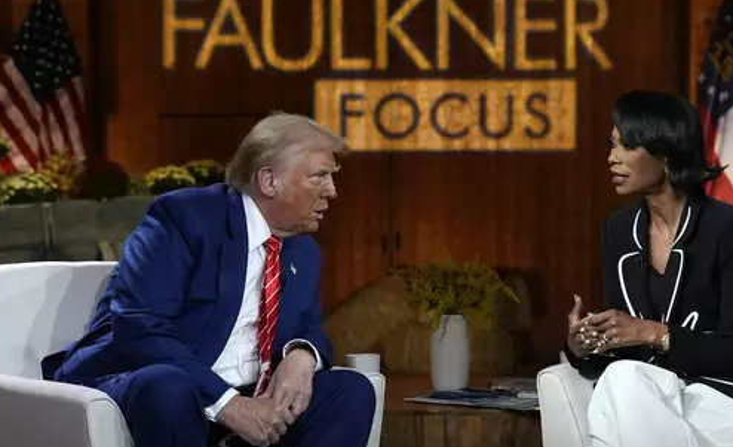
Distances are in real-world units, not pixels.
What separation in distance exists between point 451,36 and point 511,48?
38cm

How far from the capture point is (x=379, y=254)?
8.03m

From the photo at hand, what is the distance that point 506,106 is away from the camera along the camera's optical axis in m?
8.02

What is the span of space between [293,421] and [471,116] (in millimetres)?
5469

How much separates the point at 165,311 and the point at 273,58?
211 inches

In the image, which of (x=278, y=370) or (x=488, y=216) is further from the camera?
(x=488, y=216)

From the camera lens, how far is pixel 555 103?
8009mm

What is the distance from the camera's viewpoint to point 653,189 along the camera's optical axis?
3.16m

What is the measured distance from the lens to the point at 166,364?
2.71m

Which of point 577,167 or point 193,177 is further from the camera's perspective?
point 577,167

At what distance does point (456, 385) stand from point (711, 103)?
4.19 meters

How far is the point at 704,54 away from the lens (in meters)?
7.71

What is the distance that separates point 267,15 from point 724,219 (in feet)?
17.4

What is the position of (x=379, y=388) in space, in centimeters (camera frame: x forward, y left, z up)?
(300, -3, -39)

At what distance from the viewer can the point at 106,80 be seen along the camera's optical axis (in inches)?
317

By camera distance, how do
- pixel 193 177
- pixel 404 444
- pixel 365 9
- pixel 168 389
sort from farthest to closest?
pixel 365 9, pixel 193 177, pixel 404 444, pixel 168 389

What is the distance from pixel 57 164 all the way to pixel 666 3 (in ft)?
13.0

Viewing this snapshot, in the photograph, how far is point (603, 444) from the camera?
2897mm

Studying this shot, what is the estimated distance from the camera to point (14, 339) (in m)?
3.06

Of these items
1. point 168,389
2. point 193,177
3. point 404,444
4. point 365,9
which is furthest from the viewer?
point 365,9

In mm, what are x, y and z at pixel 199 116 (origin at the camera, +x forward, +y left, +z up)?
(8052, 1056, 676)

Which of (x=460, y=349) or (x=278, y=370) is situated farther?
(x=460, y=349)

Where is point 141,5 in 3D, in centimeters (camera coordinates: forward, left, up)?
(802, 141, 137)
